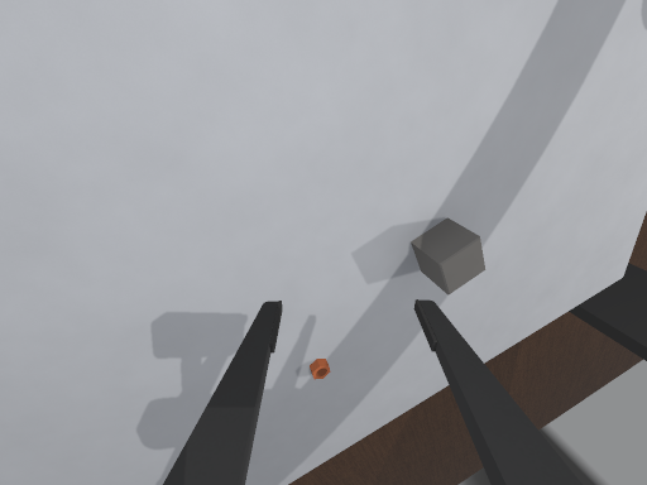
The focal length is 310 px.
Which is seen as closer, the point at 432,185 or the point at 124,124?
the point at 124,124

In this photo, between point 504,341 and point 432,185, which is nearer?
point 432,185

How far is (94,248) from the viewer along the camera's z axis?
7.97 inches

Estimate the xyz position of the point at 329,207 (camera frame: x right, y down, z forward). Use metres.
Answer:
(0.005, -0.028, 0.253)

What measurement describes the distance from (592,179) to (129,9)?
46.6 centimetres

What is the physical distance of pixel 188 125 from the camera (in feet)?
0.622

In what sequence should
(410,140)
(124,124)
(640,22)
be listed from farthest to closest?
(640,22), (410,140), (124,124)

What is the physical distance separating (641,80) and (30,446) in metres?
0.660

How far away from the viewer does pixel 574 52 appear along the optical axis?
270 millimetres

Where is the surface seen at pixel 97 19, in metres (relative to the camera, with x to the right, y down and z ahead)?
(-0.112, -0.111, 0.154)

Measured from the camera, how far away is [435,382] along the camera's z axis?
45.7 centimetres

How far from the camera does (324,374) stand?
1.105ft

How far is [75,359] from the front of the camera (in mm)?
234

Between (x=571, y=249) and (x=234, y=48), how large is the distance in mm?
475

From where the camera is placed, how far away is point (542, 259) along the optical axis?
408mm

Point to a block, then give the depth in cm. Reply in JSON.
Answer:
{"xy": [449, 255], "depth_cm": 27.1}

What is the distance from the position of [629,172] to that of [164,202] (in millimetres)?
524

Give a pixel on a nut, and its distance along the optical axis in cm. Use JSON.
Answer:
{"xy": [320, 371], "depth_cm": 34.1}

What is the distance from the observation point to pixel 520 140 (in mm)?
295
